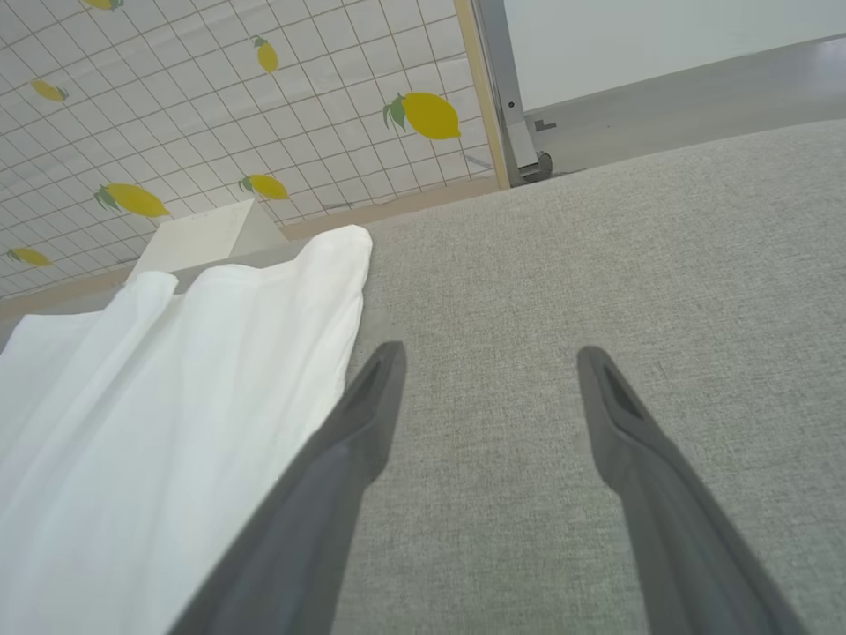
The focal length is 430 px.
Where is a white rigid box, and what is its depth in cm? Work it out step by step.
Location: (203, 238)
Endpoints: (142, 253), (271, 220)
Apparent span = sqrt((271 - 142)^2 + (253 - 220)^2) = 133 px
True span ≈ 23.7 cm
Depth = focal length * true span / apparent span = 430 * 23.7 / 133 = 76.6 cm
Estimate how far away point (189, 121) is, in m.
0.661
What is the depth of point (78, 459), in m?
0.210
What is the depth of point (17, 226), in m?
0.795
